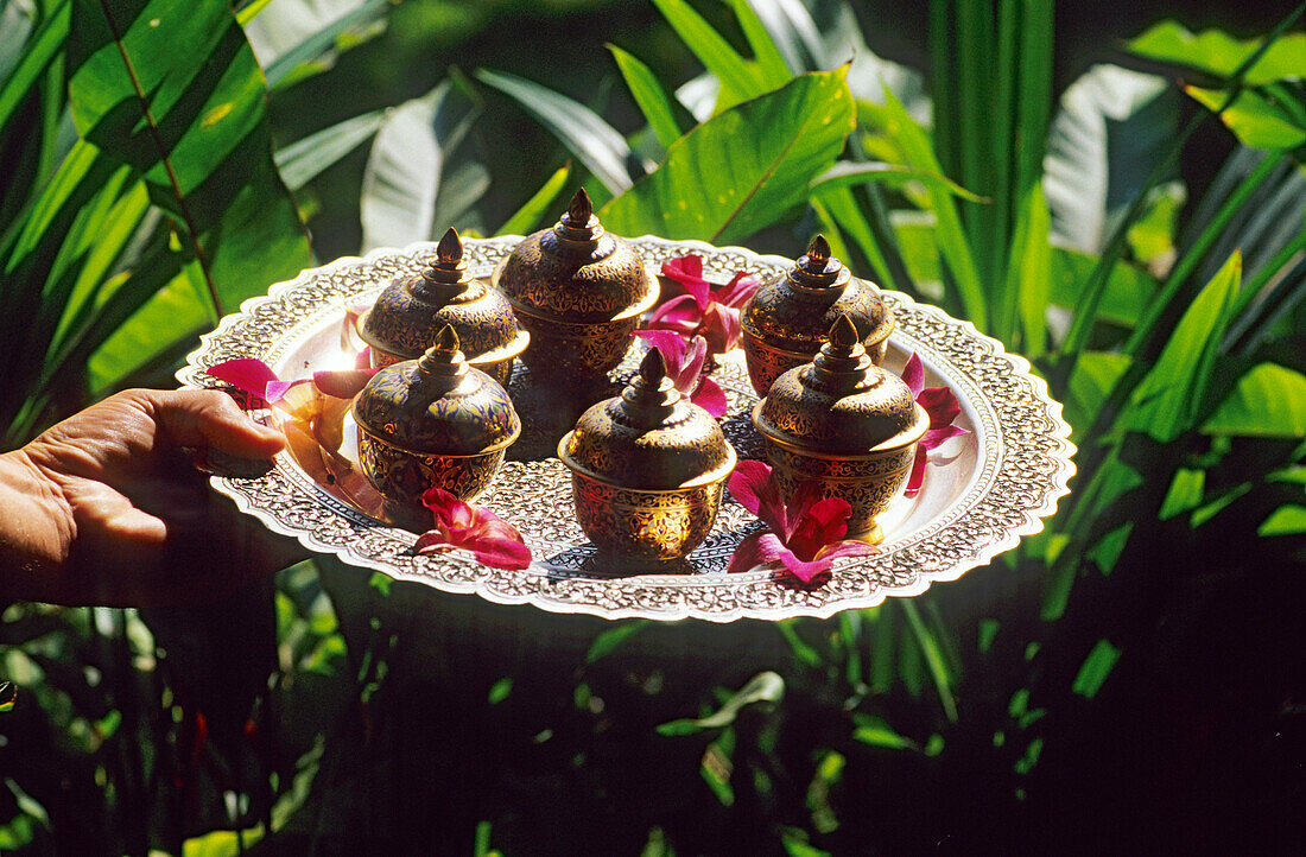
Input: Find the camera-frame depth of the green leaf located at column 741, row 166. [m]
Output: 1.095 m
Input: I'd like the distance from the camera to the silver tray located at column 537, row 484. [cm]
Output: 90.0 cm
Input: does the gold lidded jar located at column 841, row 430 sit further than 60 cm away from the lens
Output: yep
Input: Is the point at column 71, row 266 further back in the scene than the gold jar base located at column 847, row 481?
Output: yep
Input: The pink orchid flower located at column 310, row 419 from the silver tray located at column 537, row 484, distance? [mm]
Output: 117 mm
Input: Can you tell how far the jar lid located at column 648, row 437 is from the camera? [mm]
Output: 793 mm
